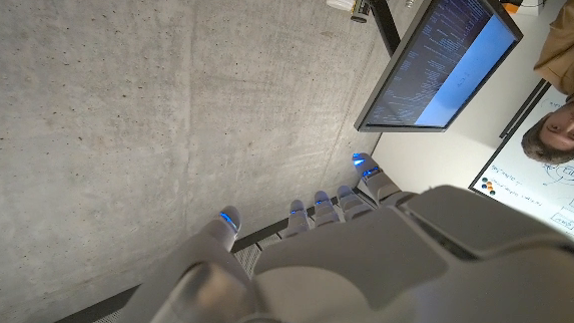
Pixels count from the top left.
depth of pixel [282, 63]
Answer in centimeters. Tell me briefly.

From the viewpoint of this photo, pixel [282, 63] is 112.8 centimeters away.

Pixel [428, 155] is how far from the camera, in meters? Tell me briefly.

Pixel [428, 155] sits 2.064 meters from the camera.

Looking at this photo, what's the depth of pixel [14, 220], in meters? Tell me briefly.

The distance from the camera to pixel [14, 220] is 0.694 meters.

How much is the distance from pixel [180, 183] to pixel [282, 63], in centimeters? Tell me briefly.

The distance separating pixel [180, 183] and pixel [282, 63] is roughly 73.7 centimeters.

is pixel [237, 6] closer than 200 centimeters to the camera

Yes.

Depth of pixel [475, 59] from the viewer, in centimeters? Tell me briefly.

From where the picture was taken, pixel [475, 59] is about 76.1 centimeters away.

